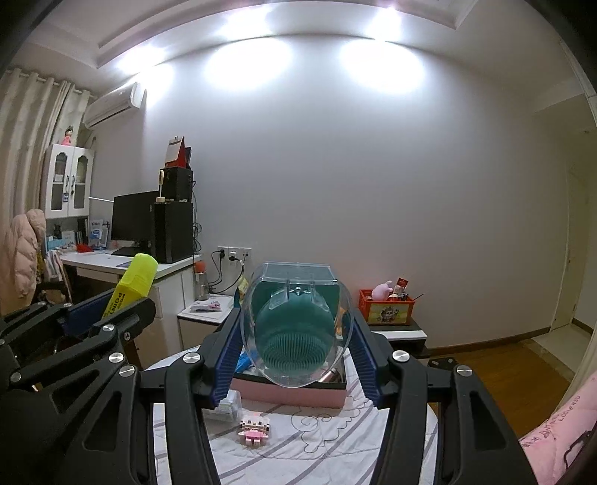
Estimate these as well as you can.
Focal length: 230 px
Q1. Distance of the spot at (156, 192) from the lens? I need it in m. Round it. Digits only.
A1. 1.3

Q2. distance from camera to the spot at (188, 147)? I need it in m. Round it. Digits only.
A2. 1.3

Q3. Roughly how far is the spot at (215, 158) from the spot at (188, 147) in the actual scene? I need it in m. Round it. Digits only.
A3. 0.2

